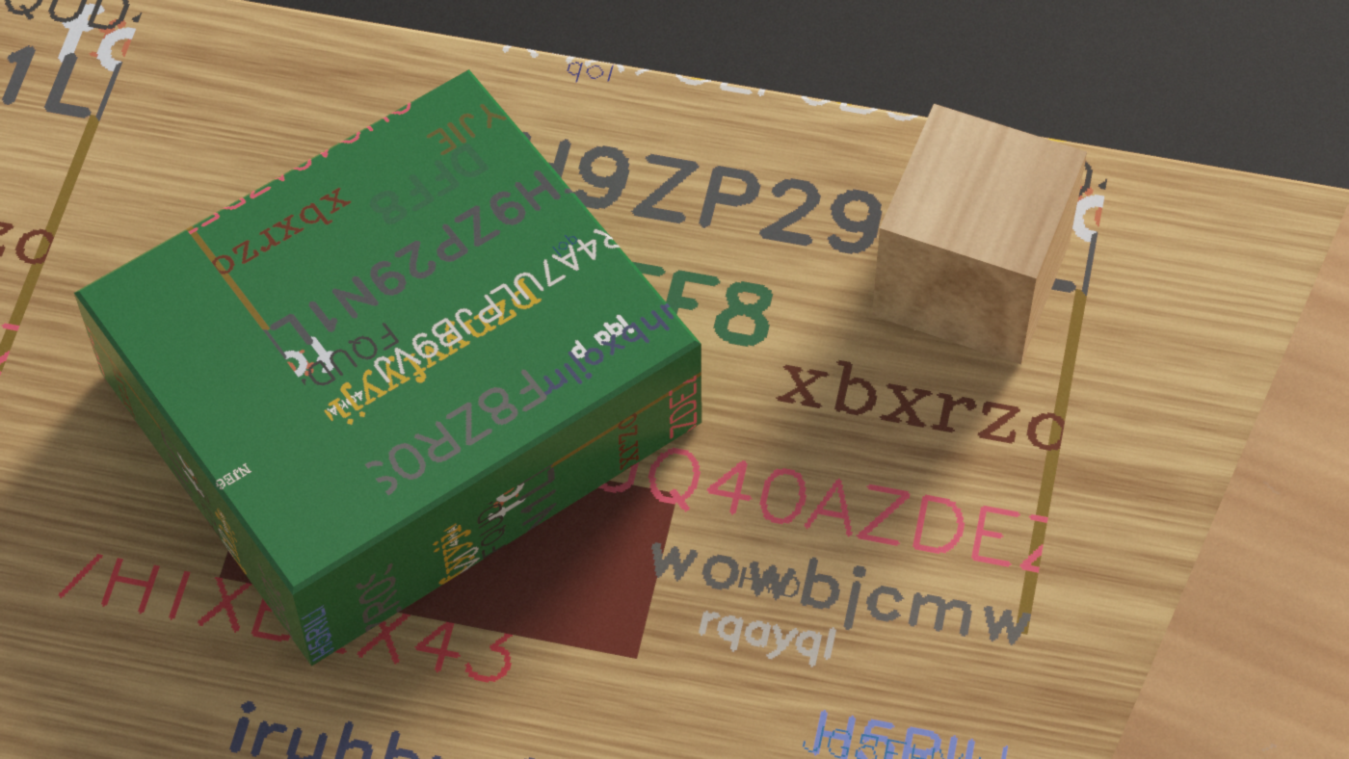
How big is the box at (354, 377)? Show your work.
Physical size ~ 8.5 cm
Edges: (182, 486), (600, 224)
Size in pixels = sqrt((600 - 182)**2 + (486 - 224)**2) = 493 px
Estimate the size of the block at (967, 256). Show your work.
Physical size ~ 4.0 cm
Edges: (941, 337), (1009, 128)
Size in pixels = sqrt((1009 - 941)**2 + (337 - 128)**2) = 220 px
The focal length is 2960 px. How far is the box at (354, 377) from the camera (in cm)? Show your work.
Distance = focal length * physical size / size in pixels = 2960 * 8.5 / 493 = 51.0 cm
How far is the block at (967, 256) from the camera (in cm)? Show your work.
Distance = focal length * physical size / size in pixels = 2960 * 4.0 / 220 = 53.8 cm
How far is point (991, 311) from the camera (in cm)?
52.2
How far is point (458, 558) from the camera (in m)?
0.506
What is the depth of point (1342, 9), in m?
1.661
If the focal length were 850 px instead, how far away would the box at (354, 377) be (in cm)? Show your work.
Distance = focal length * physical size / size in pixels = 850 * 8.5 / 493 = 14.7 cm
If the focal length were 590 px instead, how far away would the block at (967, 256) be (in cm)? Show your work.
Distance = focal length * physical size / size in pixels = 590 * 4.0 / 220 = 10.7 cm
